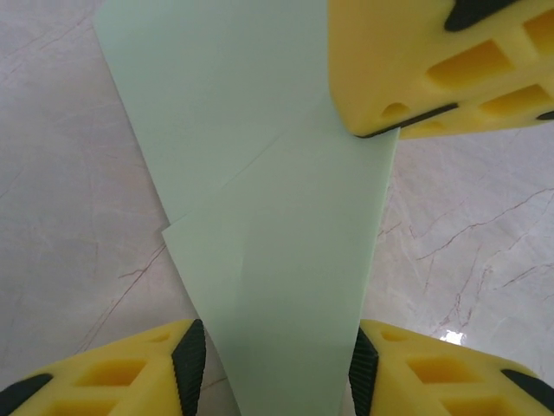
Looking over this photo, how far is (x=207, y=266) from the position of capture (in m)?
0.110

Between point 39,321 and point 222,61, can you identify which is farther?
point 222,61

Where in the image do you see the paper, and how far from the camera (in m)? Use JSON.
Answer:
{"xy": [277, 261], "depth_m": 0.101}

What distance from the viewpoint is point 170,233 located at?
0.375 feet

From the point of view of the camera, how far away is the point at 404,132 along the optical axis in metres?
0.075

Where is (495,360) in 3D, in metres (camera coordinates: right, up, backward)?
(0.044, -0.030, -0.067)

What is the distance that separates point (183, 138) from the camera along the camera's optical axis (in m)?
0.126

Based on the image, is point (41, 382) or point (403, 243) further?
point (403, 243)

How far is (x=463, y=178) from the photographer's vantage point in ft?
0.454

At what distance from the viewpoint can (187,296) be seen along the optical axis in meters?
0.108

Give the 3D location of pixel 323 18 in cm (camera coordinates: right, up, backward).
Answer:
(2.1, 7.9, -14.0)

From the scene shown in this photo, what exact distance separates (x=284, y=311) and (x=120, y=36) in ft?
0.418

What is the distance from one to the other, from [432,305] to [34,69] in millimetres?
171

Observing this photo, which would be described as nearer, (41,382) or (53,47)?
(41,382)

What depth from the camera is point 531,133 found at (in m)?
0.152

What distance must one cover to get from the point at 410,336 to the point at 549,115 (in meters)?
0.054

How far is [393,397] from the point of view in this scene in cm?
6.6
